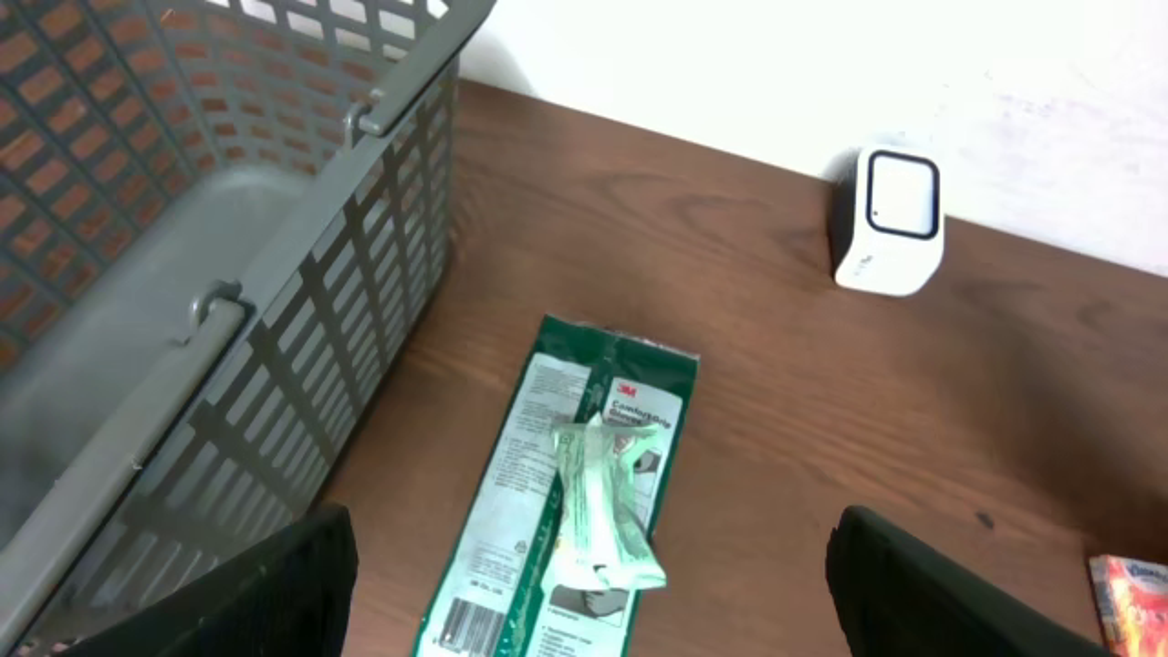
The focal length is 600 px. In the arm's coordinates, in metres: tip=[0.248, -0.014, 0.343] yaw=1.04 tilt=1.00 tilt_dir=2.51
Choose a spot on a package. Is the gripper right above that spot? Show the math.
Package: at (500, 614)
Spot straight below the gripper: (504, 647)
Offset right in the picture: about -0.004 m
Offset up in the picture: about 0.019 m
Picture right, in the arm's axes = (cos(yaw), sin(yaw)) = (cos(1.04), sin(1.04)) = (0.506, 0.862)
Picture up, in the arm's axes = (-sin(yaw), cos(yaw)) = (-0.862, 0.506)
Move = offset right * picture right + offset up * picture up = -0.004 * (0.506, 0.862) + 0.019 * (-0.862, 0.506) = (-0.018, 0.006) m
Goal = tip + move = (0.248, -0.014) + (-0.018, 0.006) = (0.230, -0.008) m
Length of the move = sqrt((-0.018)^2 + 0.006^2) = 0.019 m
Lined up (within 0.02 m)? 0.019 < 0.02, so yes
